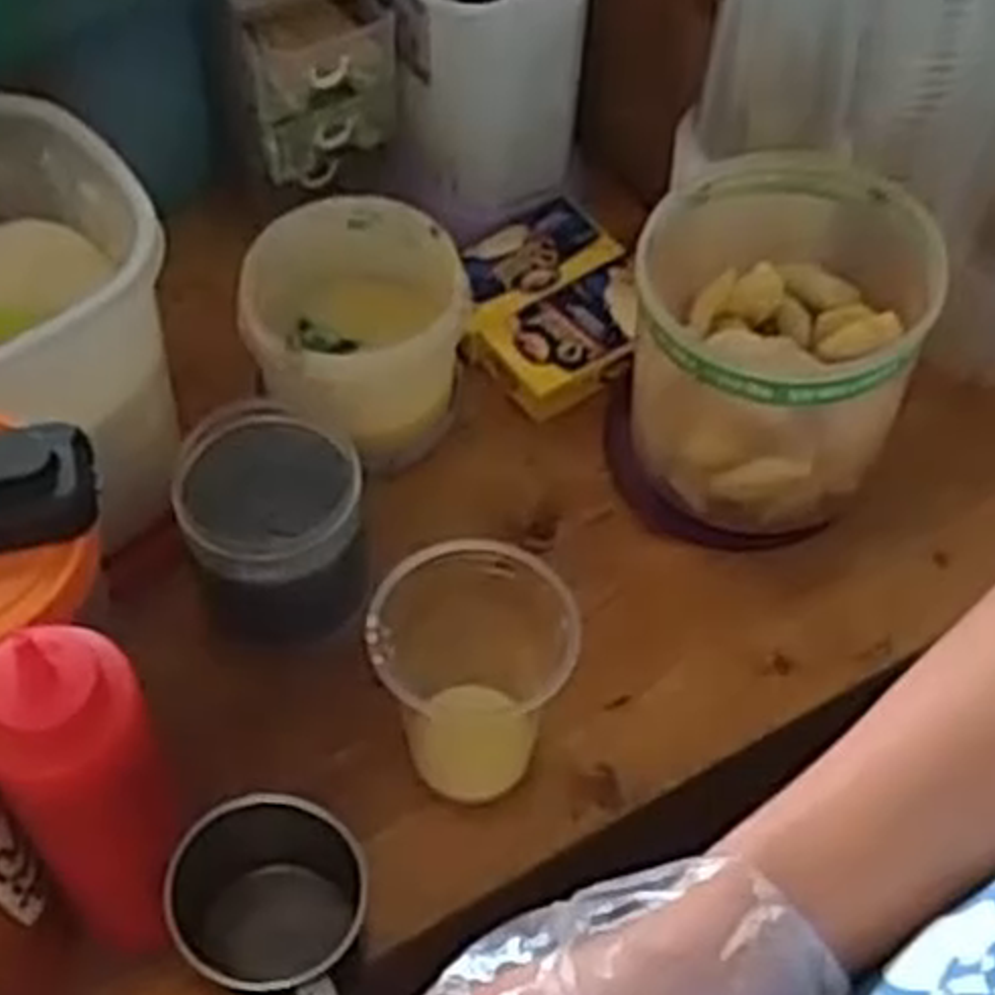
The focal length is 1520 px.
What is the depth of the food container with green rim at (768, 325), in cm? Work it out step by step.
Endpoints: (785, 155), (785, 538)
Actual size ≈ 19.6 cm
Apparent size = 538 − 155 = 383 px
Distance = focal length × actual size / apparent size = 1520 × 19.6 / 383 = 77.8 cm
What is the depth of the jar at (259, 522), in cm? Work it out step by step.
Endpoints: (266, 402), (266, 643)
Actual size ≈ 12.0 cm
Apparent size = 643 − 402 = 241 px
Distance = focal length × actual size / apparent size = 1520 × 12.0 / 241 = 75.7 cm
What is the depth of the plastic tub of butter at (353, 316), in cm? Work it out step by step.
Endpoints: (370, 195), (370, 471)
Actual size ≈ 14.8 cm
Apparent size = 471 − 195 = 276 px
Distance = focal length × actual size / apparent size = 1520 × 14.8 / 276 = 81.5 cm
